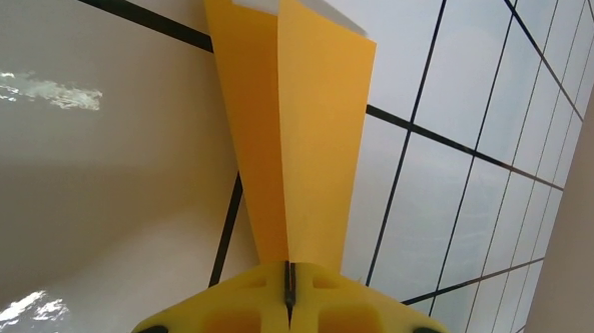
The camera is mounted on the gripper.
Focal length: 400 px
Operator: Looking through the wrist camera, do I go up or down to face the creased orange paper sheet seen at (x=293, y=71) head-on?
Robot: up
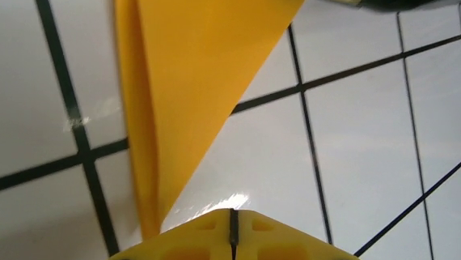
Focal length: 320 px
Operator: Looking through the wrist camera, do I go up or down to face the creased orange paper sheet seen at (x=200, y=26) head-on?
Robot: up
